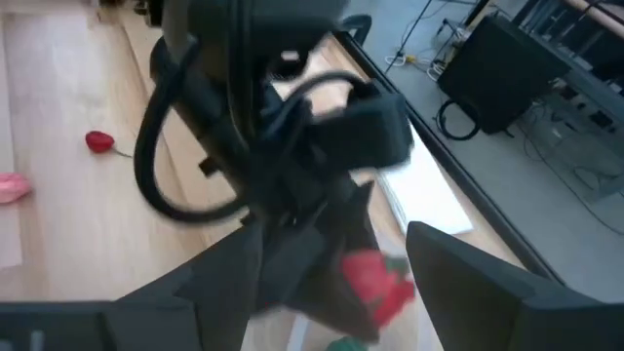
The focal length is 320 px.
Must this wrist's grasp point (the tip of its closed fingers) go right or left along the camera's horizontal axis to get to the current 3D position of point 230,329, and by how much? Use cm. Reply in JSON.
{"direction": "left", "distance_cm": 2.9}

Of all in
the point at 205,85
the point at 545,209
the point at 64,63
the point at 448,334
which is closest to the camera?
the point at 448,334

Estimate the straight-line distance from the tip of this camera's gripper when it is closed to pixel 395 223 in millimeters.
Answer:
316

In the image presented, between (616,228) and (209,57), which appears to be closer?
(209,57)

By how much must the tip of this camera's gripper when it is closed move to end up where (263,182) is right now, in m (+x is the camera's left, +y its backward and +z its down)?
(0.035, -0.061, -0.015)

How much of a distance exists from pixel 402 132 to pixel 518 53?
2305 mm

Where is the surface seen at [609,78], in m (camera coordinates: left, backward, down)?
(-2.013, -2.096, -0.656)

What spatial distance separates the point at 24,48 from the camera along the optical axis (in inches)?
15.21

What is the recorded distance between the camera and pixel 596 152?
2419 millimetres

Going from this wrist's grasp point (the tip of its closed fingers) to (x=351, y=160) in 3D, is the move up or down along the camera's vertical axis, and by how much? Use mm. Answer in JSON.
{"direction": "up", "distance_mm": 27}

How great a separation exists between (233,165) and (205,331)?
0.119 m

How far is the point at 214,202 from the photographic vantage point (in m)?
0.344

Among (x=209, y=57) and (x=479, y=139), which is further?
(x=479, y=139)

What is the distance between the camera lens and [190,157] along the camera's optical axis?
369 mm

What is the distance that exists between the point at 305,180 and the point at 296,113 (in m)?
0.037

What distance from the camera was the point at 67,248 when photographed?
274 millimetres

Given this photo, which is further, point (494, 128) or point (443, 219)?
point (494, 128)

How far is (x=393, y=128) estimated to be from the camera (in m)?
0.152

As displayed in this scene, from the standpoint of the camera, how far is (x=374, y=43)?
2533 mm

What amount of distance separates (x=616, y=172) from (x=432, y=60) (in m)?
1.607

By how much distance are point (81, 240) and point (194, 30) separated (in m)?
0.252

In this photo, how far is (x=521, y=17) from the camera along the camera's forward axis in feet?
7.549

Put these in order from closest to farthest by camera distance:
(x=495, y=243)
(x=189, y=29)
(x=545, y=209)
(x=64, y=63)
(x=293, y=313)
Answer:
1. (x=189, y=29)
2. (x=293, y=313)
3. (x=64, y=63)
4. (x=495, y=243)
5. (x=545, y=209)

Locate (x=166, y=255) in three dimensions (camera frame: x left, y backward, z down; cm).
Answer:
(13.5, -29.5, 7.5)

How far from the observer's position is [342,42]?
2.099ft

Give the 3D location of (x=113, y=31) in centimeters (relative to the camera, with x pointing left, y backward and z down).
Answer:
(28.4, -45.3, -21.0)

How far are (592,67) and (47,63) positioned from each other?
292.4 cm
